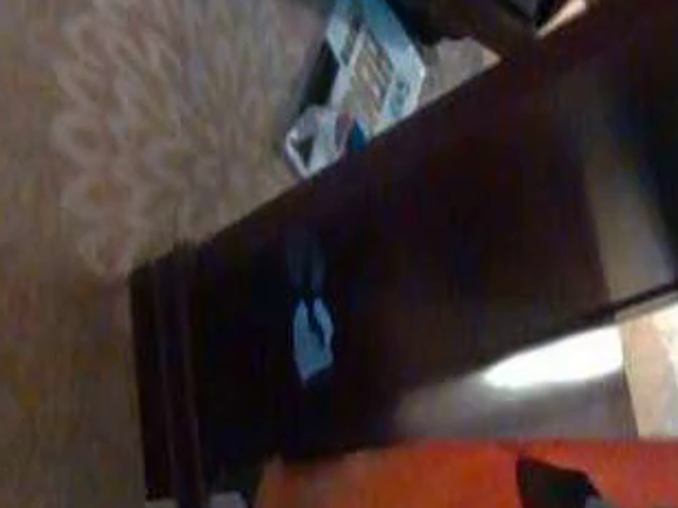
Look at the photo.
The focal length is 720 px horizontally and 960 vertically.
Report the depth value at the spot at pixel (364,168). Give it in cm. 52.7 cm
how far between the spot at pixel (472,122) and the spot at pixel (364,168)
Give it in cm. 9.3 cm
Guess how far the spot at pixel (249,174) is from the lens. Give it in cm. 84.7 cm
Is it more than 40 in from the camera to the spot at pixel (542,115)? No
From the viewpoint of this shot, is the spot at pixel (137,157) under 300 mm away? No
